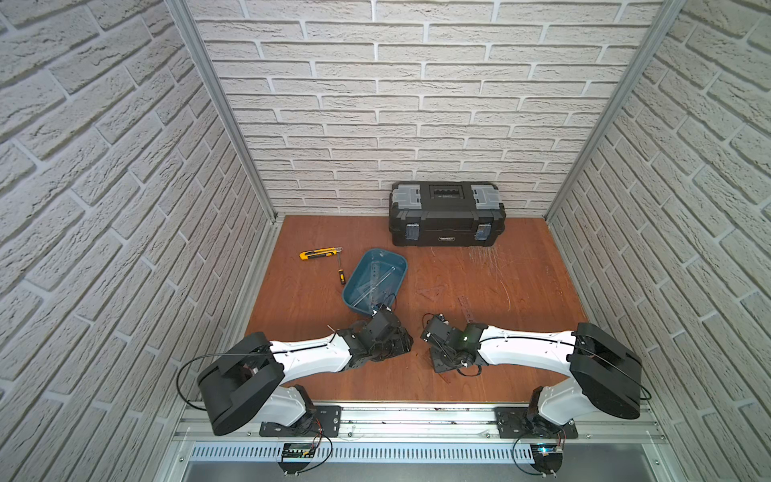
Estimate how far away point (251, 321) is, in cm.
93.6
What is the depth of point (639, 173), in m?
0.808
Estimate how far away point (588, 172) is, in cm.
103.4
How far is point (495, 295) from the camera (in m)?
1.002
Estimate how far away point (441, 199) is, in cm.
104.6
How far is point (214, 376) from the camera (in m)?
0.452
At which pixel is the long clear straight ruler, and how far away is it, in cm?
(390, 271), 105.1 cm
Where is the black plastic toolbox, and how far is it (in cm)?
(425, 214), 100.1 cm
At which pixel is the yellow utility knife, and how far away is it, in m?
(312, 254), 1.089 m
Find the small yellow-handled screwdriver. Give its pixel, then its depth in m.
(341, 271), 1.050 m
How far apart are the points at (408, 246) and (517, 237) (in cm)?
44.6
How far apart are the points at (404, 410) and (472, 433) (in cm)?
18.3
